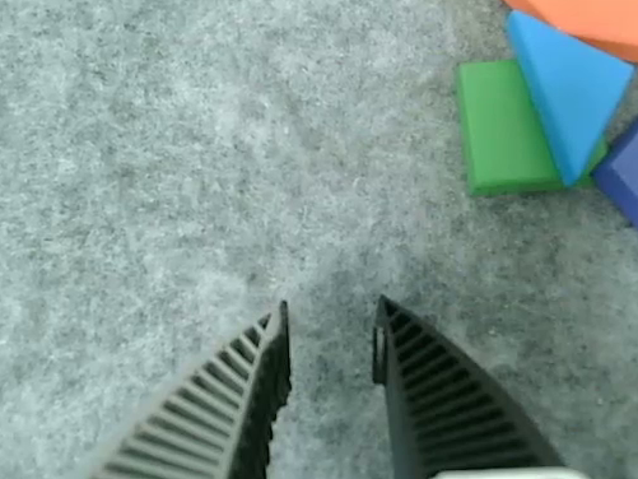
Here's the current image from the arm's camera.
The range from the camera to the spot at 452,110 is 155 millimeters.
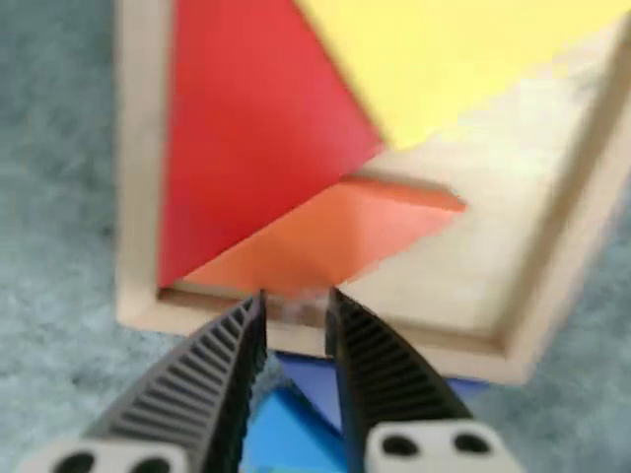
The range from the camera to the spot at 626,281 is 129 millimeters.
